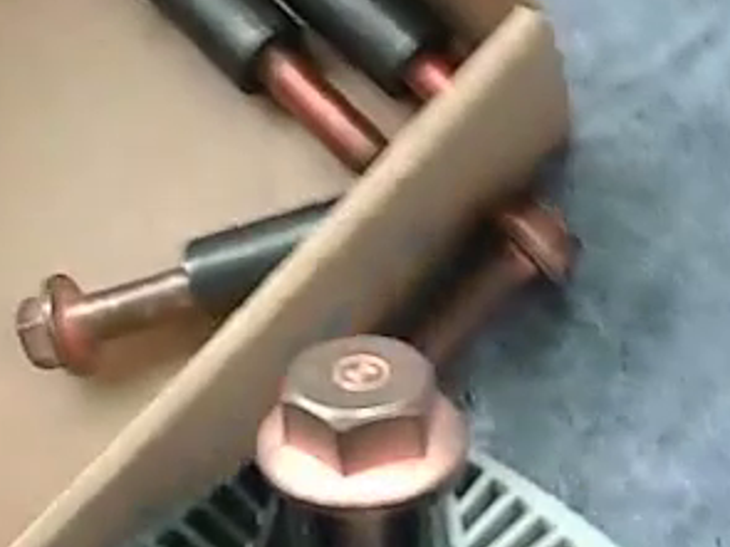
Operator: Has pixel (590,451) got more than 20 inches of space between it and the camera?
Robot: no
Operator: Which one is more distant from the lens: pixel (577,95) or the cardboard box at (223,422)? Tell me briefly.
Robot: Looks like pixel (577,95).
Operator: Measure pixel (352,469) to the cardboard box at (223,422), straight line. No need to be exact. Tell me briefly.
Robot: Estimated: 3 inches.
Operator: how far between pixel (590,451) and pixel (577,95)
No need to be exact. Answer in a sentence.
Robot: That's roughly 3 inches.
Operator: Give the depth of pixel (419,320) relative to the camera. No need to be exact. Tell me briefly.
Robot: Estimated at 9 inches.
Operator: Taking 13 inches as the threshold, is pixel (1,387) beyond it from the camera?
Robot: no
